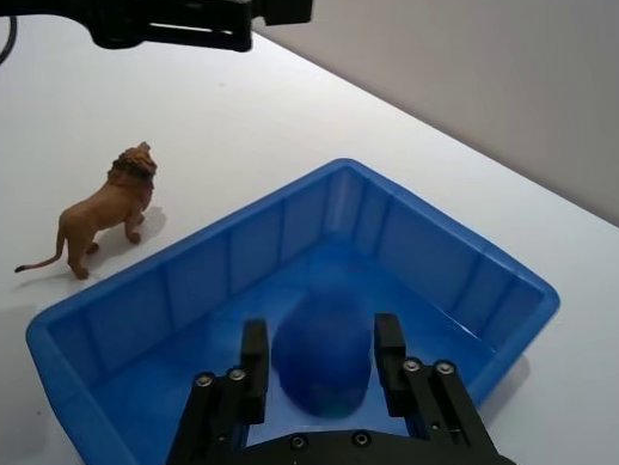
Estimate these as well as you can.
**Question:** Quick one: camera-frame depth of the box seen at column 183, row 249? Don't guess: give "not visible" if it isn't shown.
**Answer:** 10.8 inches

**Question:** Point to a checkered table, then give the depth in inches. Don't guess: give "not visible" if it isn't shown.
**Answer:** not visible

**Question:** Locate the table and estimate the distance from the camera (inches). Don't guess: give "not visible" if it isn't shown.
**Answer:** column 71, row 84, 20.7 inches

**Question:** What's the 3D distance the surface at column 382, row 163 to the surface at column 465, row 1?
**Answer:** 7.2 inches

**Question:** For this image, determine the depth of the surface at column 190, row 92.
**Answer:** 21.4 inches

